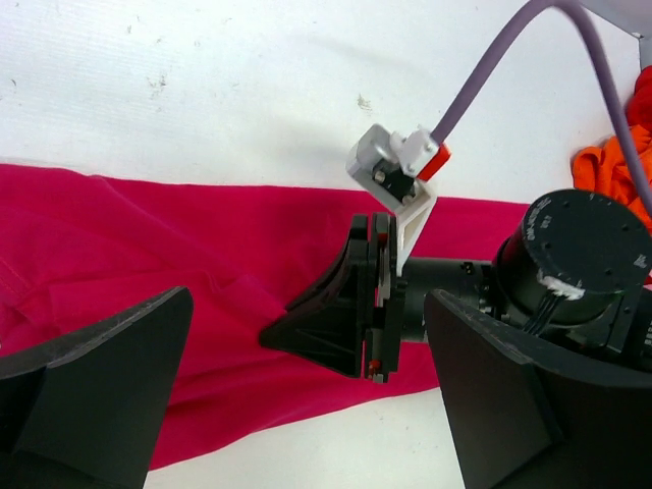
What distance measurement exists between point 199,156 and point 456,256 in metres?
0.289

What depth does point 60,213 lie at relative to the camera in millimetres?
264

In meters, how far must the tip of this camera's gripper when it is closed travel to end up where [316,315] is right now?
0.111

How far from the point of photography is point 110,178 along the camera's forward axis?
28.5cm

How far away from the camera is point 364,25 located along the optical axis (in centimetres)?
41.2

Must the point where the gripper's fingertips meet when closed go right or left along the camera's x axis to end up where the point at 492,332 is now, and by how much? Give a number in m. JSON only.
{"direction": "right", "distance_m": 0.048}

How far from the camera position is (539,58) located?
563 millimetres

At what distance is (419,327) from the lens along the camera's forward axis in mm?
238

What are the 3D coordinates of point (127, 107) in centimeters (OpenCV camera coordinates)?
(-14.6, -10.8, 29.7)

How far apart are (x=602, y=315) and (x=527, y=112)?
0.432 metres

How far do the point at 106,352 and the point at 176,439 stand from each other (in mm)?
220

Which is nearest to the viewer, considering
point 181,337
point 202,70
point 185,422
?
point 181,337

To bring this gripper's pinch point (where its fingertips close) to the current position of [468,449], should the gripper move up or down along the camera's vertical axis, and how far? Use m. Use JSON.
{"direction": "down", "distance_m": 0.038}

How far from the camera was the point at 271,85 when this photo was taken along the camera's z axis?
35.6cm

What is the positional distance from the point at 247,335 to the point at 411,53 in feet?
1.158

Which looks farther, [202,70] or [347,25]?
[347,25]

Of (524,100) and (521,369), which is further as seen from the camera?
(524,100)

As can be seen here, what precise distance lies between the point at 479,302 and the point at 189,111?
0.259m

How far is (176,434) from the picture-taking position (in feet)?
0.913

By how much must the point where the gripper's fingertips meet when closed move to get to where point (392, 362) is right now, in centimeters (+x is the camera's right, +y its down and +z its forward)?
(4.9, 5.1, 9.5)

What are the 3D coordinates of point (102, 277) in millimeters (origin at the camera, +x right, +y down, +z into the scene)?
(-148, 18, 267)

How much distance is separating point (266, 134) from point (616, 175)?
534 mm

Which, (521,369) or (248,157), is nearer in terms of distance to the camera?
(521,369)

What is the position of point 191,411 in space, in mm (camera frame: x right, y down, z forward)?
(-96, 117, 289)

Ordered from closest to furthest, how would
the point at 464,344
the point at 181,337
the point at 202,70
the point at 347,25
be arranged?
the point at 464,344 → the point at 181,337 → the point at 202,70 → the point at 347,25

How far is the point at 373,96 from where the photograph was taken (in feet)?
1.349

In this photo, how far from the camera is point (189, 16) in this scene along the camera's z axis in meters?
0.325
